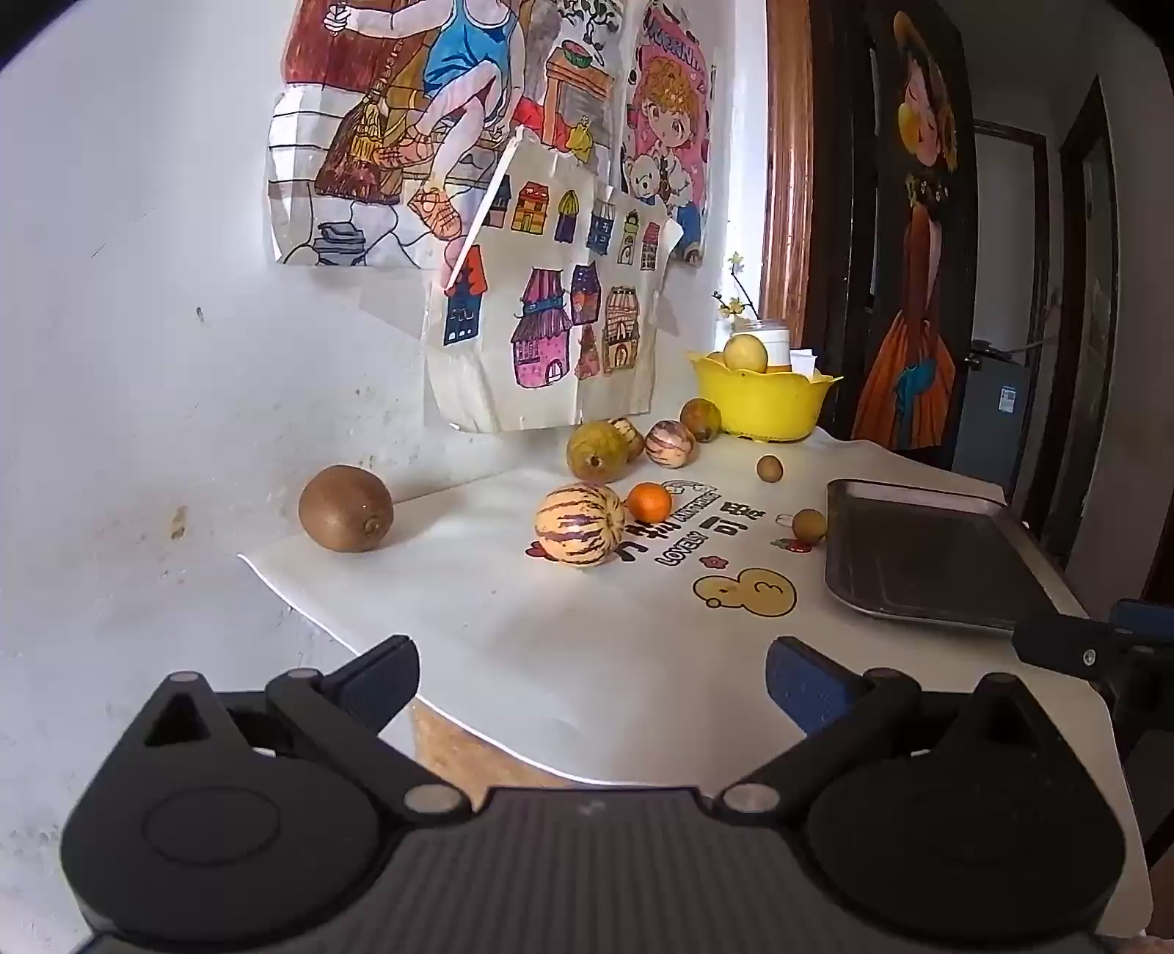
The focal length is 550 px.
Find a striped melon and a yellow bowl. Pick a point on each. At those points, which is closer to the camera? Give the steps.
Striped melon: at (580, 518), depth ≈ 30.4 cm
Yellow bowl: at (776, 405), depth ≈ 65.3 cm
Comparison: 30.4 < 65.3
Closer: striped melon
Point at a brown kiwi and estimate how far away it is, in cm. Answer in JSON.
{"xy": [344, 508], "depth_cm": 28.6}
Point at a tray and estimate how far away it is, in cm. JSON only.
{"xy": [919, 555], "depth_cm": 37.2}
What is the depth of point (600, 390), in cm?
57.7
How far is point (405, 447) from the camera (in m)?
0.390
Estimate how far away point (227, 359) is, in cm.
25.6
